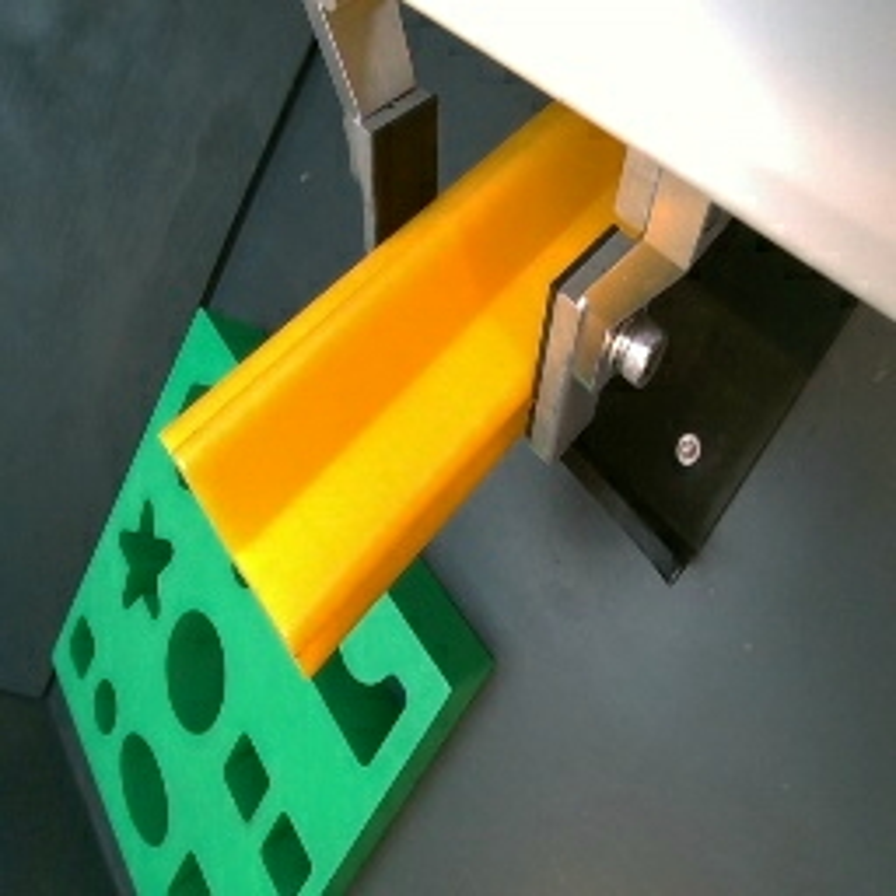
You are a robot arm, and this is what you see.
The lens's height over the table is 268 mm.
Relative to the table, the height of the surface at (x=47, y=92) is 98 mm.
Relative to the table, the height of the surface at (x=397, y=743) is 50 mm.
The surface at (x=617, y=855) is 0 mm above the table.
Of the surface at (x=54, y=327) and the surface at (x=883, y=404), the surface at (x=883, y=404) is lower.
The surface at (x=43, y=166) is 91 mm above the table.
